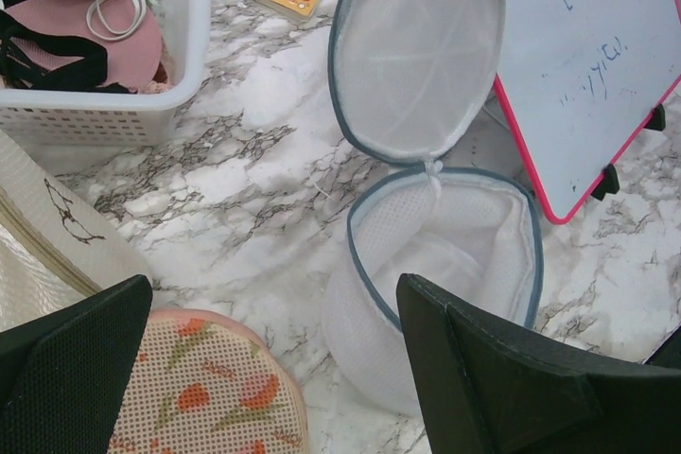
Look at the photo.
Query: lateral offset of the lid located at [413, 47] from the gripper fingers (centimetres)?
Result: Right: 9.0 centimetres.
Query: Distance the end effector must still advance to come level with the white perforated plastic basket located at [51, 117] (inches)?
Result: 7.5 inches.
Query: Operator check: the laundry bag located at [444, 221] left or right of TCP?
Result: Right.
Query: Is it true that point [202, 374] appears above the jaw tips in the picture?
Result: No.
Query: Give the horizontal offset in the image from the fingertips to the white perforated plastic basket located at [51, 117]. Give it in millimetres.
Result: Left: 178 millimetres.
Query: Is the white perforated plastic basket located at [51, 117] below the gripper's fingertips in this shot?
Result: No.
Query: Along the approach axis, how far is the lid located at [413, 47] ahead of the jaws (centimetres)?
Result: 18.8 centimetres.
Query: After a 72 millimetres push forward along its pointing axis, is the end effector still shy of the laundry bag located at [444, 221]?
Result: Yes.
